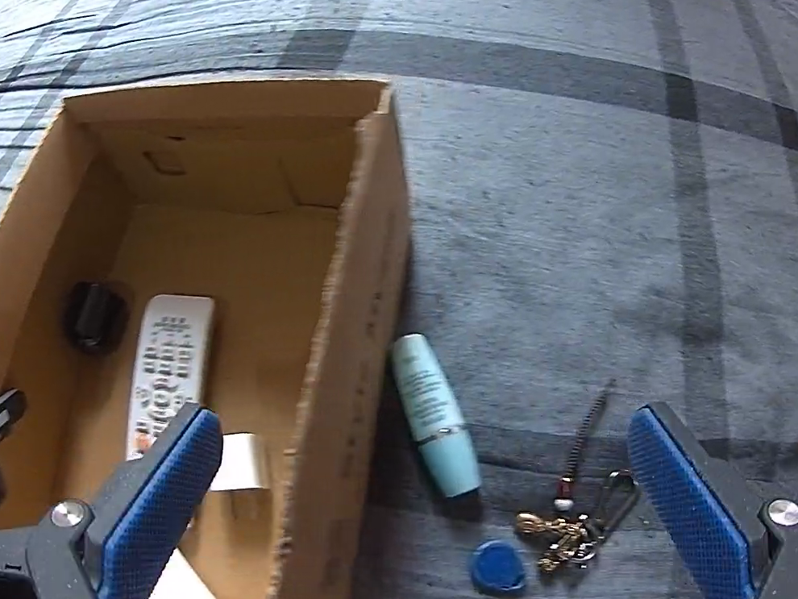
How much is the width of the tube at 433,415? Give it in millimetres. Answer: 28 mm
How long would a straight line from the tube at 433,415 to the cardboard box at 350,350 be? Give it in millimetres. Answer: 75 mm
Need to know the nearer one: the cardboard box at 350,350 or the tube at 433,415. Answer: The cardboard box
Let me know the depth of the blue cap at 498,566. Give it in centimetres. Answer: 22.0 cm
